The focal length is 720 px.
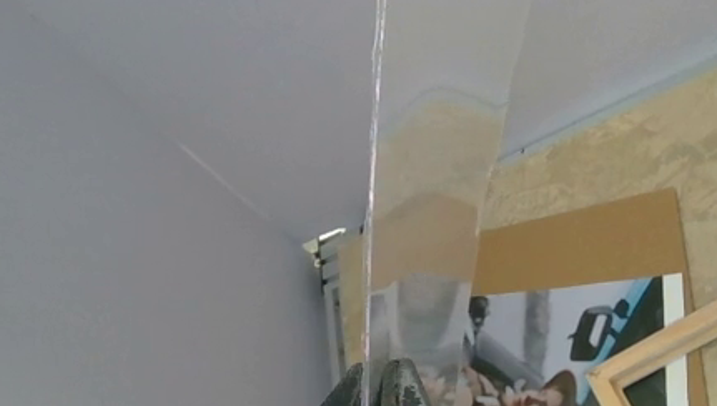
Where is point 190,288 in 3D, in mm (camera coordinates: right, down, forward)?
(-157, 82, 686)

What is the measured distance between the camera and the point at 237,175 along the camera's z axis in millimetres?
817

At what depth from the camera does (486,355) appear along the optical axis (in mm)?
661

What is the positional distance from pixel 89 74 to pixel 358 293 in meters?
0.360

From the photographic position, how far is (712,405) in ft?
1.736

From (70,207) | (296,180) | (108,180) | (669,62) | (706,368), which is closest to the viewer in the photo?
(706,368)

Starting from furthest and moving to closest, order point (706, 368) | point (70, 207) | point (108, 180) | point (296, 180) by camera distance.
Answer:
point (296, 180) → point (108, 180) → point (70, 207) → point (706, 368)

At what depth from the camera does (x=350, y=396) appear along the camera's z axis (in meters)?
0.115

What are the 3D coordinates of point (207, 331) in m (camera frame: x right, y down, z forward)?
(-0.140, 0.121, 0.676)

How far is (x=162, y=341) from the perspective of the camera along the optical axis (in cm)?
62.0

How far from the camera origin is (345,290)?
33.10 inches

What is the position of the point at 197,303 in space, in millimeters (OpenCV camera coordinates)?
(-150, 95, 682)

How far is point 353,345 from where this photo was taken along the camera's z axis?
0.791 meters

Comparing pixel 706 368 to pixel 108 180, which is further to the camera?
pixel 108 180

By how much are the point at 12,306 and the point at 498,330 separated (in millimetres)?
408

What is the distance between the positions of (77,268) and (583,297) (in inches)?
16.99

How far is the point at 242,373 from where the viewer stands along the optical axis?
69.4 centimetres

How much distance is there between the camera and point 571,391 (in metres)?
0.596

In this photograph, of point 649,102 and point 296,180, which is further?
point 296,180

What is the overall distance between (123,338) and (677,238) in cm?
48.2

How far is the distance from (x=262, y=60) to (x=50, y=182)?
225mm

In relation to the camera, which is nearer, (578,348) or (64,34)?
(578,348)

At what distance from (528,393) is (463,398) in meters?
0.064
